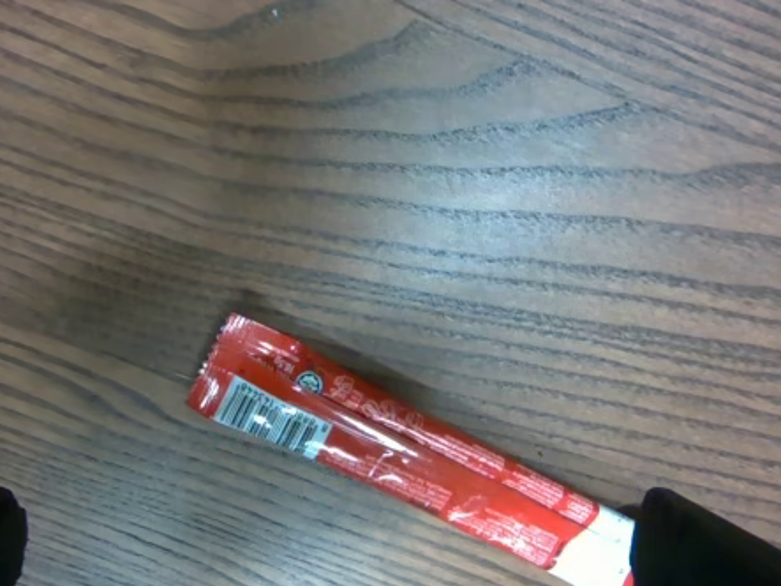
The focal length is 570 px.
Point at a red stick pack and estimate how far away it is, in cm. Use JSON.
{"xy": [256, 394], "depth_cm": 16.9}
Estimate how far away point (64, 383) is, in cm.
17.7
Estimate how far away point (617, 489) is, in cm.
18.3
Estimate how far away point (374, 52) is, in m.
0.159
